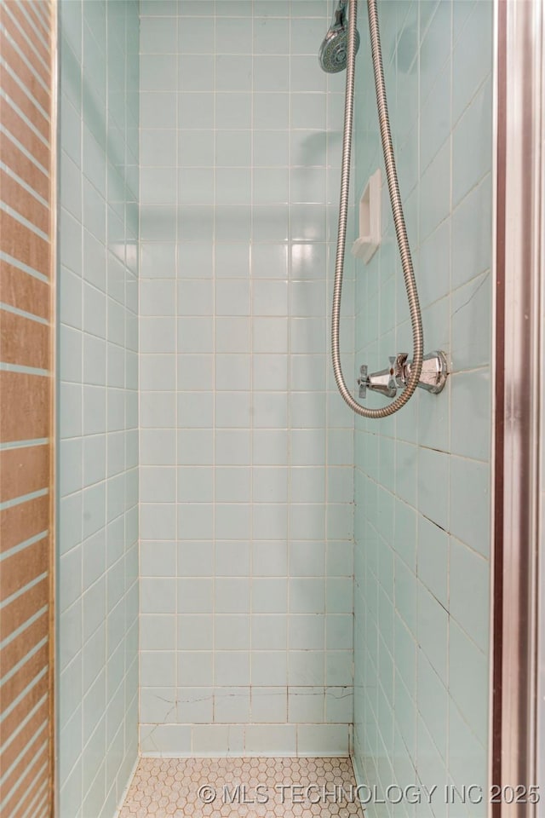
Query: Let me know the depth of the white wall-mounted soap dish at (x=369, y=219).
(a) 355 cm (b) 214 cm (c) 130 cm (d) 78 cm
Result: c
Query: From end to end, how long is the white wall-mounted soap dish at (x=369, y=219)?
(a) 22 cm (b) 6 cm (c) 3 cm (d) 12 cm
Result: a
